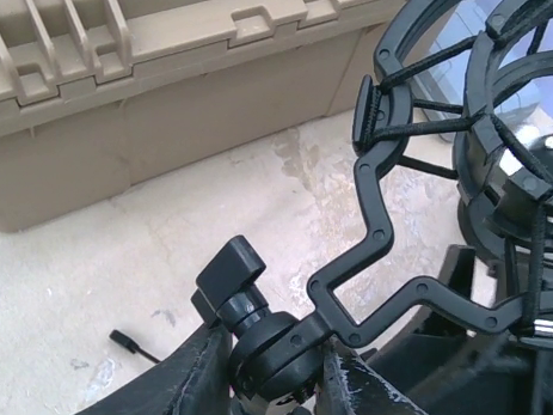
Straight-line distance, gripper fingertips to the swivel joint @ column 278, row 349?
A: 3.7 cm
B: 1.8 cm
Answer: B
